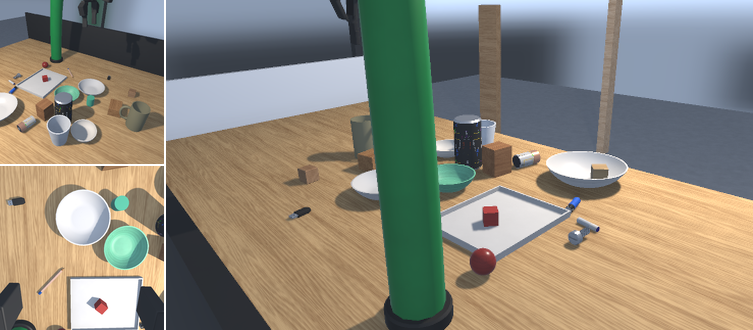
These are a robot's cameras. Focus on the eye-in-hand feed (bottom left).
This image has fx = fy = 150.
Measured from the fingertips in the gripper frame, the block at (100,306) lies 5 cm to the right, 23 cm down and 26 cm forward.
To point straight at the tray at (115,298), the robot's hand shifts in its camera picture down.
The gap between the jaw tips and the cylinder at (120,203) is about 31 cm.
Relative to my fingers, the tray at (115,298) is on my right.
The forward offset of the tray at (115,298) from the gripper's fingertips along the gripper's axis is 29 cm.
